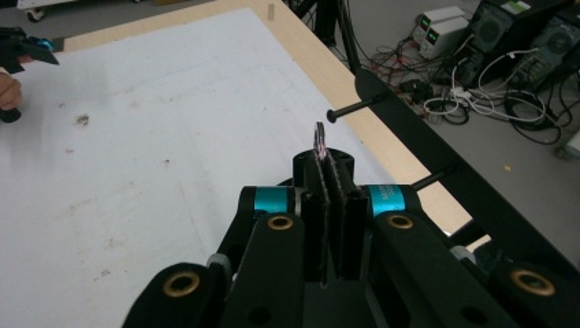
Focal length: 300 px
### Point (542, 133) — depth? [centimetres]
128.1 cm

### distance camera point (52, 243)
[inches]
12.9 in

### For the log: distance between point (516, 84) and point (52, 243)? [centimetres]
176.7 cm

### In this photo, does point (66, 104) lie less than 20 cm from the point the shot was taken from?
No

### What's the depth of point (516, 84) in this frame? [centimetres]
139.2 cm

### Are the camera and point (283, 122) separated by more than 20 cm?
Yes

